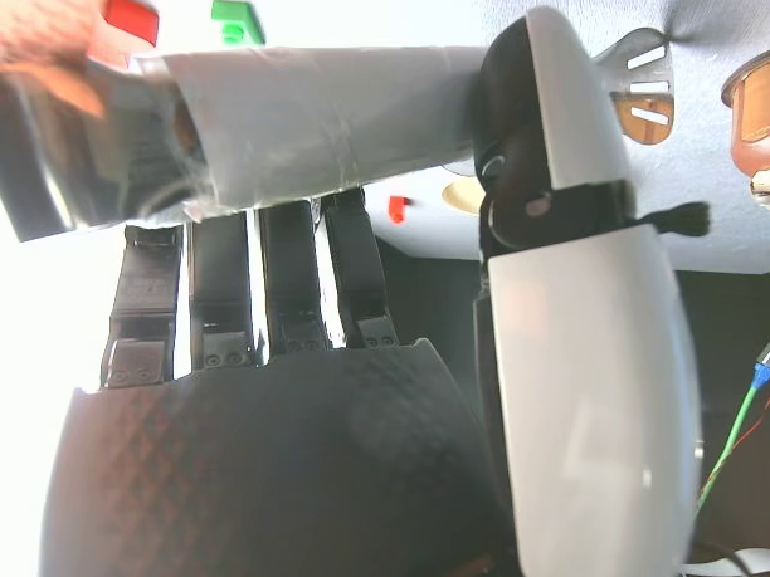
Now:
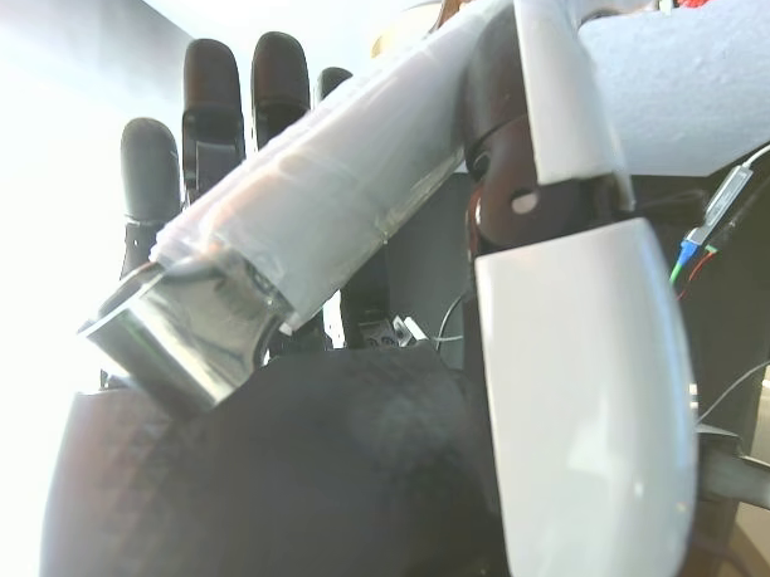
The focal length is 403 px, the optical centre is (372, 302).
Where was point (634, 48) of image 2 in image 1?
[714, 190]
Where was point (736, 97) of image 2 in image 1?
out of view
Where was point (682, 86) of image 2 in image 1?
[756, 215]
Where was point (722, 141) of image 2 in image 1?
out of view
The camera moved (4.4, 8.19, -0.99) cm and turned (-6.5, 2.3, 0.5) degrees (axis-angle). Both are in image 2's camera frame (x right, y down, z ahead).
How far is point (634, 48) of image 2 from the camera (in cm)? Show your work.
Same point in image 1: (714, 190)
Lens distortion: too large to triangulate
Depth by eye ≈ 31.1 cm
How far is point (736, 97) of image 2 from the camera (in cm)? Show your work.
Same point in image 1: out of view, so can't triangulate
Depth by eye ≈ 35.8 cm
